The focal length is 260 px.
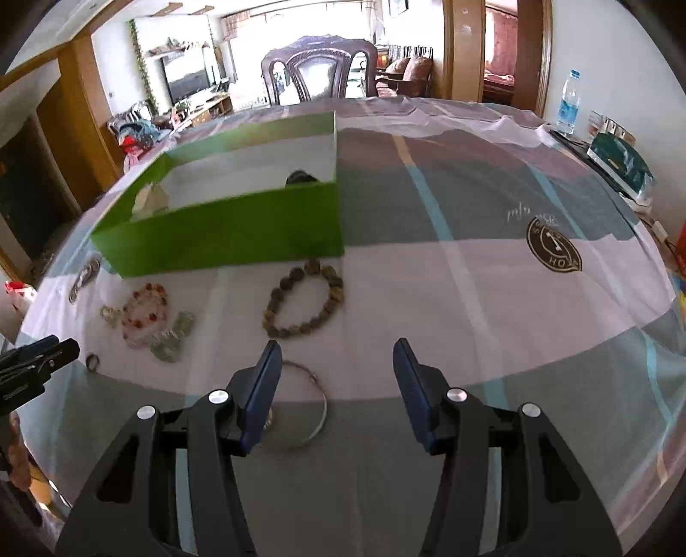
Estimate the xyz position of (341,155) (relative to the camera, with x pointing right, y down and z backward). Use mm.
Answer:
(3, -182, -360)

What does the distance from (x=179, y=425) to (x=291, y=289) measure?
15.5 cm

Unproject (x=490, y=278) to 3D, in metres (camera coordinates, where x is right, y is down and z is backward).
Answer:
(0.128, 0.000, -0.199)

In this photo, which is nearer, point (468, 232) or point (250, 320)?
point (250, 320)

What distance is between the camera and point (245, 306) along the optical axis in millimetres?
205

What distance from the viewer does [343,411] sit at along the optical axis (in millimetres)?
148

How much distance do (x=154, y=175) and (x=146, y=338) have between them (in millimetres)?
253

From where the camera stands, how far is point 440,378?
8.4cm

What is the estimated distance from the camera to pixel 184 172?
0.34 metres

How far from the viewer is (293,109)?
594 millimetres

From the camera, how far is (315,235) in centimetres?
20.6

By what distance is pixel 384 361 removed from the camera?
0.17 m

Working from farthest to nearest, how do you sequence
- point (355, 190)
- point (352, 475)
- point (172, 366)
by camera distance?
1. point (355, 190)
2. point (172, 366)
3. point (352, 475)

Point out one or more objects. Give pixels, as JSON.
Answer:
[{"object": "brown bead bracelet", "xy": [305, 299]}, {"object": "thin metal bangle", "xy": [300, 407]}]

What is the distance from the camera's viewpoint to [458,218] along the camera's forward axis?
250 mm

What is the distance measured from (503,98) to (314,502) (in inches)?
173.78

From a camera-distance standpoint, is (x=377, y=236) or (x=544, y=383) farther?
(x=377, y=236)

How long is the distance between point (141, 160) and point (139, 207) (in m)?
0.56
